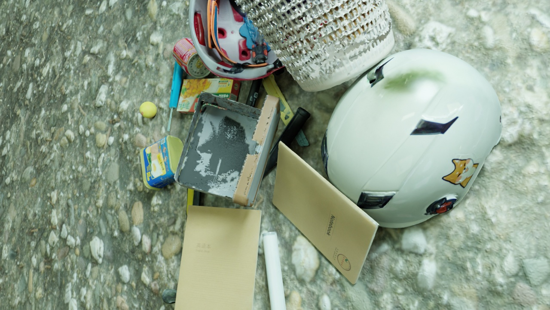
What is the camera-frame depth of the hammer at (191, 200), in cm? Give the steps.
Edges: (196, 190), (168, 304)
Actual size parallel to the image plane ~ 24.0 cm
Size in pixels = sqrt((196 - 168)**2 + (304 - 190)**2) = 117 px
Focal length ~ 390 px
Depth = focal length * actual size / size in pixels = 390 * 24.0 / 117 = 80.0 cm
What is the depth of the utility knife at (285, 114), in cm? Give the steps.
Edges: (267, 77), (304, 146)
Actual size parallel to the image plane ~ 15.2 cm
Size in pixels = sqrt((304 - 267)**2 + (146 - 77)**2) = 78 px
Depth = focal length * actual size / size in pixels = 390 * 15.2 / 78 = 76.0 cm
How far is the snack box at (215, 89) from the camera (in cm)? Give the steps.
Edges: (179, 96), (238, 94)
Actual size parallel to the image plane ~ 13.1 cm
Size in pixels = sqrt((238 - 179)**2 + (96 - 94)**2) = 59 px
Depth = focal length * actual size / size in pixels = 390 * 13.1 / 59 = 86.6 cm
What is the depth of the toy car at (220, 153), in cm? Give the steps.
Edges: (223, 117), (223, 189)
Actual size parallel to the image plane ~ 14.8 cm
Size in pixels = 189 - 117 = 72 px
Depth = focal length * actual size / size in pixels = 390 * 14.8 / 72 = 80.2 cm
